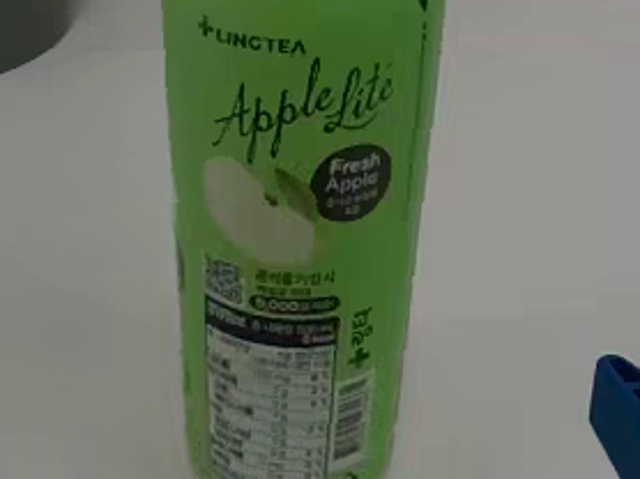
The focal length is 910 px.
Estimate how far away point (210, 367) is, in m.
0.227
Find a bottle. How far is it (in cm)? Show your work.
Pixel: (300, 153)
Edges: (169, 115), (433, 115)
Size in the image = 433 - 169 = 264 px
Physical size ≈ 5.8 cm
Depth = focal length * physical size / size in the image = 910 * 5.8 / 264 = 20.0 cm
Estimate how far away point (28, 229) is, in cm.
36.9
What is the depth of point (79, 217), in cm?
37.6
